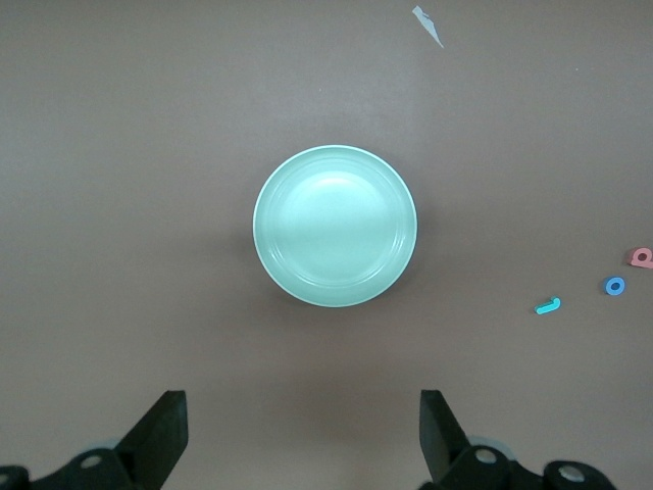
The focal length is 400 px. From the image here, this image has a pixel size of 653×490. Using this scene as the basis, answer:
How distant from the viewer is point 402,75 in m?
0.465

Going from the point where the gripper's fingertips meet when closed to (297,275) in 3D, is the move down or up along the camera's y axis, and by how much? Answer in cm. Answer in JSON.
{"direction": "up", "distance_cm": 3.0}

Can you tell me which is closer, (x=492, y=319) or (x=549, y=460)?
(x=492, y=319)

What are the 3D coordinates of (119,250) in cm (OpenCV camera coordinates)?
(-27.2, 0.1, 51.0)

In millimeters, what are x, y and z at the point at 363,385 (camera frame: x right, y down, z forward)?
(47, 189, 548)

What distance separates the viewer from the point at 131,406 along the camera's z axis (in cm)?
55.7

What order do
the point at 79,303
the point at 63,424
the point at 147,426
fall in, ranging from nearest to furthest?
the point at 147,426 < the point at 79,303 < the point at 63,424

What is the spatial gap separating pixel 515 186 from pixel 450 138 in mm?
103

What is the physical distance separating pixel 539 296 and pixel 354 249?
0.835 feet

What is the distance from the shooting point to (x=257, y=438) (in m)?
0.567

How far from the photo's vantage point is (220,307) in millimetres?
526

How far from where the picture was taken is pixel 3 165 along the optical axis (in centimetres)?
48.8

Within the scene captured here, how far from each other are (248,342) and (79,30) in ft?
1.408

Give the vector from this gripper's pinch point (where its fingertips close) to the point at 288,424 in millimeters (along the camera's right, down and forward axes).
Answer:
(-49, 187, 397)

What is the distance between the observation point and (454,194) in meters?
0.494

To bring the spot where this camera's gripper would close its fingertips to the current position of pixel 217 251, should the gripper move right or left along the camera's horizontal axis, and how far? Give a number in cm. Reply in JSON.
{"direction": "left", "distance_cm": 13.4}

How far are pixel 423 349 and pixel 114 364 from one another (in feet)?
1.399

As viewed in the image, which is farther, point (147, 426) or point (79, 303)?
point (79, 303)

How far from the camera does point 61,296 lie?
0.523 m

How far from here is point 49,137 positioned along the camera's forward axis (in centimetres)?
48.1

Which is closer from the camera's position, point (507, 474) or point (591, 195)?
point (507, 474)

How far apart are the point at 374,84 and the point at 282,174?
15.3cm

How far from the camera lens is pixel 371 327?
0.530 meters

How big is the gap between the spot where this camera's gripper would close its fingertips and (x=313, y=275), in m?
0.343

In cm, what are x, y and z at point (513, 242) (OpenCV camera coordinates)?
(23.6, -0.9, 50.6)

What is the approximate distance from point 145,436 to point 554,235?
0.522 metres

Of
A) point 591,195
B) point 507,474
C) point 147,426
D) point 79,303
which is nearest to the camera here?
point 507,474
